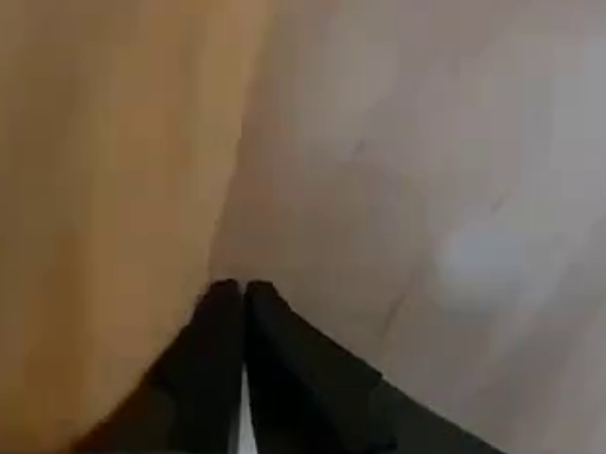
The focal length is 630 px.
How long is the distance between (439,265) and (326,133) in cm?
2.8

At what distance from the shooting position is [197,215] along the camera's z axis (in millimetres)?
109

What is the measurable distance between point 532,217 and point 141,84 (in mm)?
68

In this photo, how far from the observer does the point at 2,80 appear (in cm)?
10.8

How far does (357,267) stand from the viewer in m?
0.108

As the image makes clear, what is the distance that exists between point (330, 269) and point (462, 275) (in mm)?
21

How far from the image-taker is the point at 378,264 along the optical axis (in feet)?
0.355

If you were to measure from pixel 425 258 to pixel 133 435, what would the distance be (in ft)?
0.204

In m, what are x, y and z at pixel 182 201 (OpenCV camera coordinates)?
(-0.021, -0.004, 0.109)

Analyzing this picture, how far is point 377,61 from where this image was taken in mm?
105

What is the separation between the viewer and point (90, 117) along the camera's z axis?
0.355ft

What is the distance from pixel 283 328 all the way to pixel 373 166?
1.25 inches

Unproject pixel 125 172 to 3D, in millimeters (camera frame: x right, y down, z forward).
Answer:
(-32, -10, 109)

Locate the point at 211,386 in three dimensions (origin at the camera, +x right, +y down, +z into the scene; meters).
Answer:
(-0.011, 0.018, 0.072)

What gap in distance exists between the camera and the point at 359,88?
106 millimetres

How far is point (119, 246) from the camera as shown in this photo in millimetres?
109

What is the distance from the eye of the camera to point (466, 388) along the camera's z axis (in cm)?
11.0
